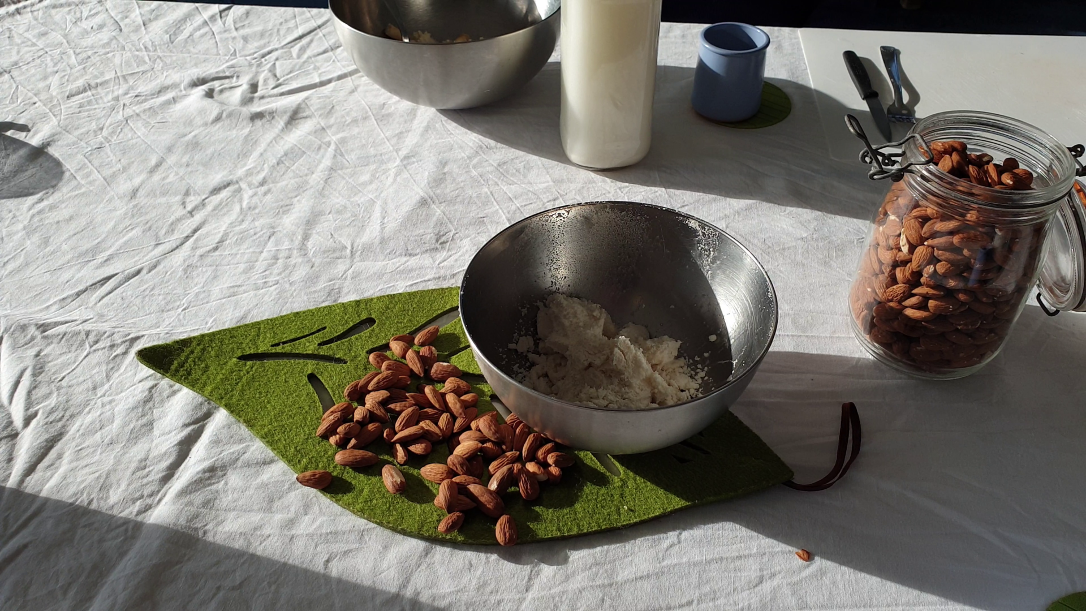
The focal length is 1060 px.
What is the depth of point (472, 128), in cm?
91.4
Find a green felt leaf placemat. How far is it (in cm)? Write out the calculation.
Pixel: (338, 359)
Endpoints: (137, 353), (788, 478)
Apparent size = sqrt((788 - 137)^2 + (478 - 353)^2) = 663 px
Real size: about 40.9 cm
Depth = focal length * real size / apparent size = 1060 * 40.9 / 663 = 65.4 cm
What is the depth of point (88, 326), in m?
0.719
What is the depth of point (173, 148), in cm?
88.4
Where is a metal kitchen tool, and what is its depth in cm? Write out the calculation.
Pixel: (867, 93)
Endpoints: (847, 51), (890, 139)
Apparent size = sqrt((890 - 847)^2 + (139 - 51)^2) = 98 px
Real size: about 8.3 cm
Depth = focal length * real size / apparent size = 1060 * 8.3 / 98 = 89.8 cm
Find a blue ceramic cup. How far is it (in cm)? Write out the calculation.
Pixel: (730, 72)
Endpoints: (720, 120), (738, 23)
Apparent size = sqrt((738 - 720)^2 + (120 - 23)^2) = 99 px
Real size: about 8.3 cm
Depth = focal length * real size / apparent size = 1060 * 8.3 / 99 = 88.9 cm
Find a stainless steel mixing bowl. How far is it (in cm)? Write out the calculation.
Pixel: (632, 291)
Endpoints: (461, 299), (775, 325)
Apparent size = sqrt((775 - 461)^2 + (325 - 299)^2) = 315 px
Real size: about 21.1 cm
Depth = focal length * real size / apparent size = 1060 * 21.1 / 315 = 71.0 cm
